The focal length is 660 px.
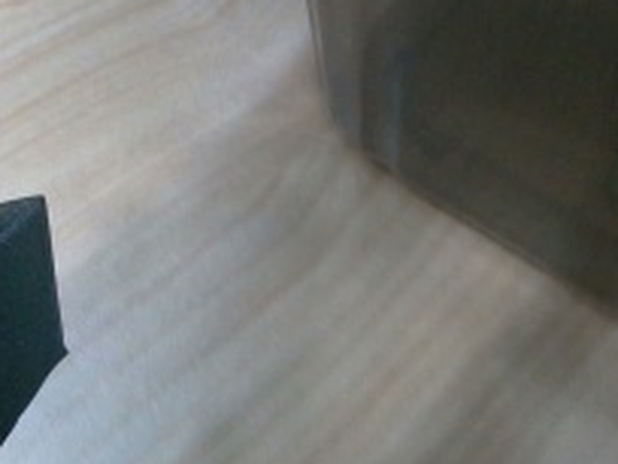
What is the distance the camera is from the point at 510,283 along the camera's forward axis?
0.471 feet

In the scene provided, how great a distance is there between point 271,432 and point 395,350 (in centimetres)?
3.0

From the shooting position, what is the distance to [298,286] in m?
0.14

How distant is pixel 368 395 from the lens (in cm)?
13.4

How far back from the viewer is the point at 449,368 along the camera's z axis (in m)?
0.14

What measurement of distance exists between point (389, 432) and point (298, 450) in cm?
1.8

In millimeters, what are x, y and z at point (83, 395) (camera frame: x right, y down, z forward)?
(-45, 33, 134)

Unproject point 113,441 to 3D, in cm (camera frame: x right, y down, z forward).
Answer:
(-3.8, 4.1, 13.1)

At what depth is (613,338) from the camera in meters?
0.14

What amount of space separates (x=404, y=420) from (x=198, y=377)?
0.04 m

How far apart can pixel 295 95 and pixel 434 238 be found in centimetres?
5.1

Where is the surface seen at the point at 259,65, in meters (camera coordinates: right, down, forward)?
(-0.013, -0.043, 0.169)

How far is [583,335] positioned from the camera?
138mm

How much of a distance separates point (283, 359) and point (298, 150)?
0.166ft

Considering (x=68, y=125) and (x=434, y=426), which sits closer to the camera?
(x=434, y=426)

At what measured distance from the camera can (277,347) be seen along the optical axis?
0.453 feet

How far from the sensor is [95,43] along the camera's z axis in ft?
0.57

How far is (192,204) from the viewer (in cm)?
15.2

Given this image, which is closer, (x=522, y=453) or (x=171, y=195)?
(x=522, y=453)

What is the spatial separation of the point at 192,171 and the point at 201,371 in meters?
0.05
